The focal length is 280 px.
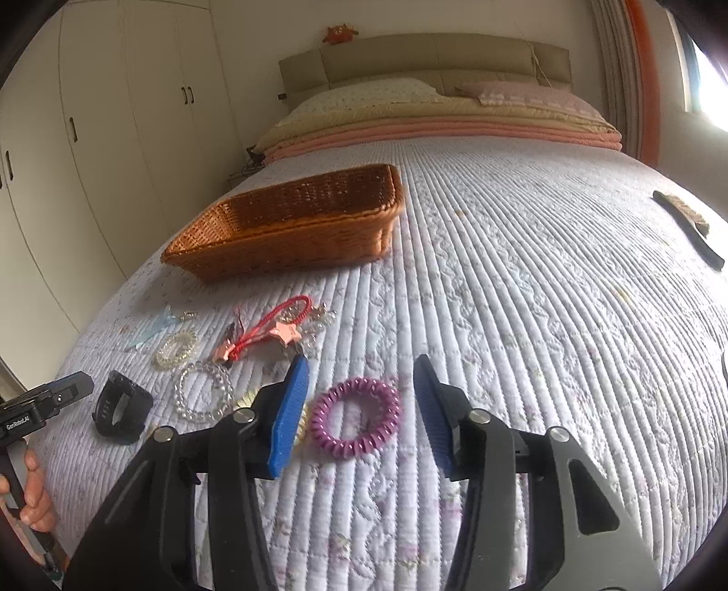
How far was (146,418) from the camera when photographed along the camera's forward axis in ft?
0.546

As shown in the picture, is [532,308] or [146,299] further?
[146,299]

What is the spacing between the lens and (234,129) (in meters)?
1.647

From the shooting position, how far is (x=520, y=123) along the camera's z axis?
0.866 metres

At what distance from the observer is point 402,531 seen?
99 mm

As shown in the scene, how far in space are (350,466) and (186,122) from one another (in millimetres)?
1844

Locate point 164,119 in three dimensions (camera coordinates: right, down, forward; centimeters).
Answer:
(-107.5, -95.6, 100.5)

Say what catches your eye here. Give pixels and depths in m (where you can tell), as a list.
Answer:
- wicker basket (291, 223)
- quilted bedspread (523, 318): 0.189 m
- purple coil hair tie (357, 416)

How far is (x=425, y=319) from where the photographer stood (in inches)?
8.28

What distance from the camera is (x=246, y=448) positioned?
6.6 cm

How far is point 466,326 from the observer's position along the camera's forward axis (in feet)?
0.648

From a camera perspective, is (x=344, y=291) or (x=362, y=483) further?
(x=344, y=291)

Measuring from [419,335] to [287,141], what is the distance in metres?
1.151

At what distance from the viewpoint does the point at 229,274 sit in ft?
0.975

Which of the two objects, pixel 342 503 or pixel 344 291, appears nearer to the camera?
pixel 342 503

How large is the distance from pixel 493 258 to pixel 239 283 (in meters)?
0.275

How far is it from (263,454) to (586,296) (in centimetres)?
26.1

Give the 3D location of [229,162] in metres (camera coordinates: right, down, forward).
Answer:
(-0.928, -0.928, 1.636)
